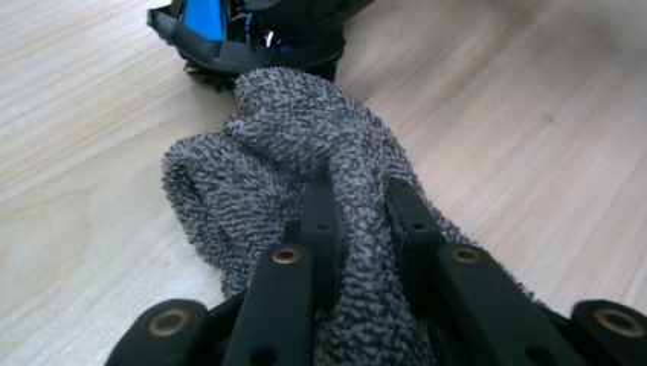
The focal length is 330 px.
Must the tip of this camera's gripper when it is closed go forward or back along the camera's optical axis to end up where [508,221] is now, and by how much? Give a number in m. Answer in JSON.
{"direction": "forward", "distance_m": 0.023}

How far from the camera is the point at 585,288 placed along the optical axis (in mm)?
129

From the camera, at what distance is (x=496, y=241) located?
132mm

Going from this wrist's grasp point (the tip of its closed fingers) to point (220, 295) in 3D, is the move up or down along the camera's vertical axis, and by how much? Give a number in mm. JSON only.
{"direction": "down", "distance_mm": 29}

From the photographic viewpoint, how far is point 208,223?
9.5 cm

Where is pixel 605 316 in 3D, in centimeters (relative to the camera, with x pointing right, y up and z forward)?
(4.7, -2.2, 5.5)

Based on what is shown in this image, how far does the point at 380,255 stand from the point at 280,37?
0.08 m

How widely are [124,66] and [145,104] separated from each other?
22 mm

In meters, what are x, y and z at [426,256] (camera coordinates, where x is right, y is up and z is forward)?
(0.023, -0.016, 0.072)

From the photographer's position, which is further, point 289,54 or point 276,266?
point 289,54

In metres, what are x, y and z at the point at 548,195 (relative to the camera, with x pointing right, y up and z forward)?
(0.098, -0.006, 0.142)

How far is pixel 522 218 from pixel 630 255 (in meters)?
0.05

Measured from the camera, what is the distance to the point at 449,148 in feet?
0.47

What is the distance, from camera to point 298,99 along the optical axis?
0.09 m

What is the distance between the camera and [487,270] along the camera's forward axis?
65 mm

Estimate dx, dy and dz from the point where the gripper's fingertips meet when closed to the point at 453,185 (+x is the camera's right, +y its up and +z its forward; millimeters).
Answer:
(45, 5, 26)

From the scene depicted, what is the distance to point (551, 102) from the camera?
161 mm

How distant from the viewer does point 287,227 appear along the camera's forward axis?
0.08m

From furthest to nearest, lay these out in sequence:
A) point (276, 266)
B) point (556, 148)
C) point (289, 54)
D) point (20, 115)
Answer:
point (556, 148) → point (20, 115) → point (289, 54) → point (276, 266)

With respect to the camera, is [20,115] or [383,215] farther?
[20,115]

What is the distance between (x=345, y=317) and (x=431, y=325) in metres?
0.02

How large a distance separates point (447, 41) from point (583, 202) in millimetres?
98

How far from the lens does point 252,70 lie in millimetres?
96

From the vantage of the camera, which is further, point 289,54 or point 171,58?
point 171,58

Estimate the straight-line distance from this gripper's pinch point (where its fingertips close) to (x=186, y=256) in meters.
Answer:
0.06

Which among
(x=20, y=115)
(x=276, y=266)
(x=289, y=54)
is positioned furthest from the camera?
(x=20, y=115)

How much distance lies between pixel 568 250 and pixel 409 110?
87mm
